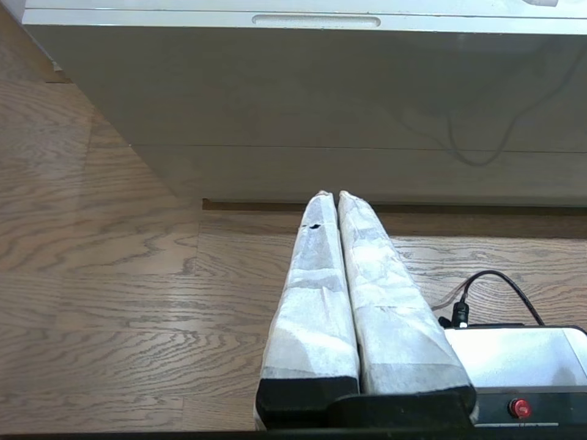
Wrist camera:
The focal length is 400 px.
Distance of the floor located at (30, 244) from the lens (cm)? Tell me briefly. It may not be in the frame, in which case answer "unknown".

The z-distance from the camera to the floor located at (30, 244) is 96.1 centimeters.

